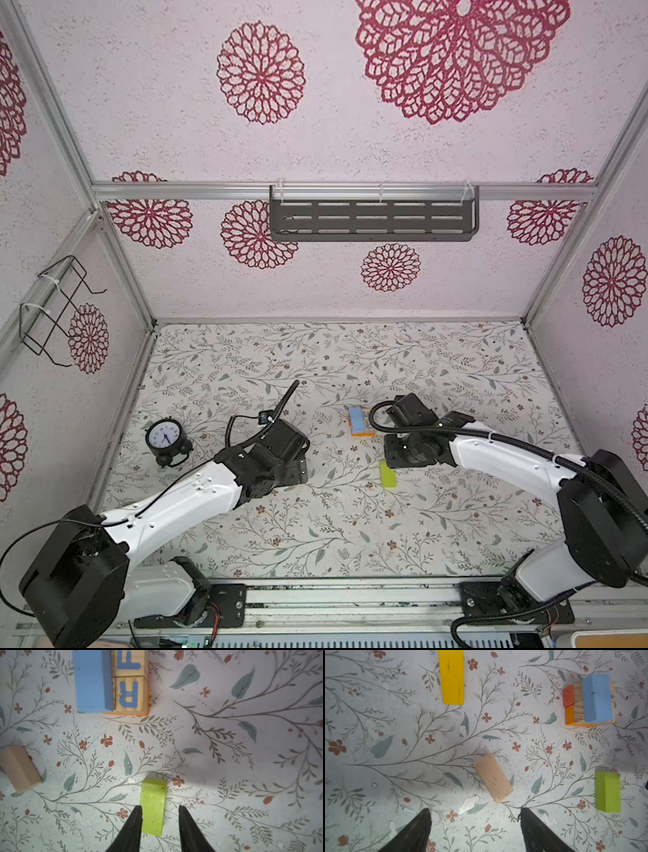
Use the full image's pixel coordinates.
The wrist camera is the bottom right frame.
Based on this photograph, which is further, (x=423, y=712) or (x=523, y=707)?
(x=523, y=707)

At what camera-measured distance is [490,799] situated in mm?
166

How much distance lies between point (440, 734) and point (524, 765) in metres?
0.135

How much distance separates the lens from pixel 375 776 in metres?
0.145

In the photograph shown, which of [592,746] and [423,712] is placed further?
[592,746]

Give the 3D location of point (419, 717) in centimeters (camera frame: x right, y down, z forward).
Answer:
(-8.0, -4.1, 15.7)

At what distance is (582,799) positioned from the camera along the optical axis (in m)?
0.191

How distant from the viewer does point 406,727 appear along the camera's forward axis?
154mm

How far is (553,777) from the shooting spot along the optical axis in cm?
18.5

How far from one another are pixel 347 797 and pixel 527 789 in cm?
24.0

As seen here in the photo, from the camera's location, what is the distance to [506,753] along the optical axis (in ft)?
0.571

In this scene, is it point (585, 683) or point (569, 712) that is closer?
point (585, 683)

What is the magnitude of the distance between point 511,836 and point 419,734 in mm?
191

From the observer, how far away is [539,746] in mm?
184

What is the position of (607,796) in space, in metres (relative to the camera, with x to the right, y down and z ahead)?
(0.209, 0.070, 0.182)

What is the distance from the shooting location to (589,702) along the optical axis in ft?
0.519

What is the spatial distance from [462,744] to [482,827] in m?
0.115

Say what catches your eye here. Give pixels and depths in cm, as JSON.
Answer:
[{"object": "tan block", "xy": [493, 778], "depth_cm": 15.4}, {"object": "yellow block", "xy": [451, 676], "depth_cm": 14.3}]
